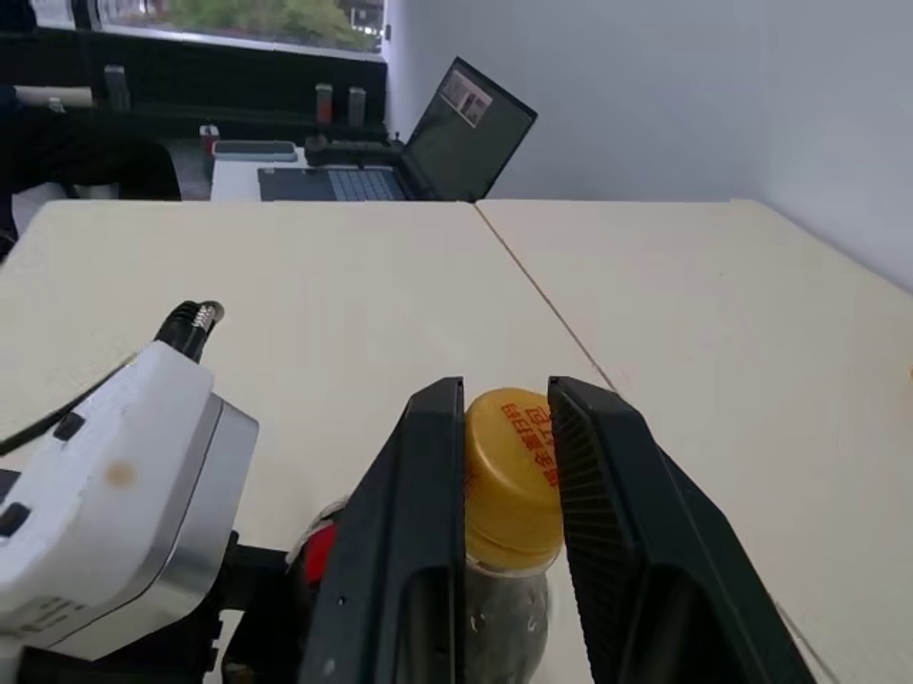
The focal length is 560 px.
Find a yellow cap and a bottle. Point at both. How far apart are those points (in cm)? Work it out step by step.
Yellow cap: at (511, 469), depth ≈ 8.8 cm
Bottle: at (515, 535), depth ≈ 9.0 cm
Gap in the image plane ≈ 1.1 cm
Depth gap = 9.0 − 8.8 = 0.2 cm
Distance = √(gap in the image plane² + depth gap²) = √(1.1² + 0.2²) = 1.1 cm
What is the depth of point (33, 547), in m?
0.084
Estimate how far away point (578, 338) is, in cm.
42.0
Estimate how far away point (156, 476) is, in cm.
9.7
